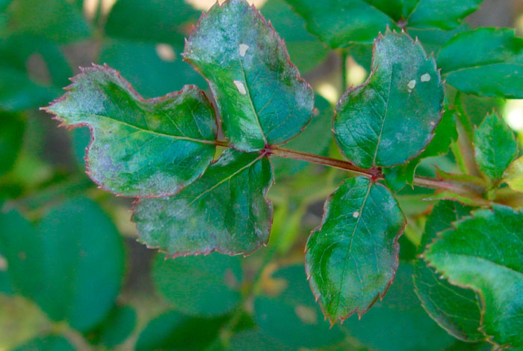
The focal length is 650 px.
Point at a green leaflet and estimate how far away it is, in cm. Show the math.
Pixel: (140, 134)
Edges: (57, 99), (208, 164)
Apparent size = √((208 − 57)² + (164 − 99)²) = 164 px
Actual size ≈ 3.9 cm
Distance from the camera = focal length × actual size / apparent size = 650 × 3.9 / 164 = 15.5 cm
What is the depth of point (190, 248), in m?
0.166
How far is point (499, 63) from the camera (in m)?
0.174
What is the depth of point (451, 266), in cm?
15.6
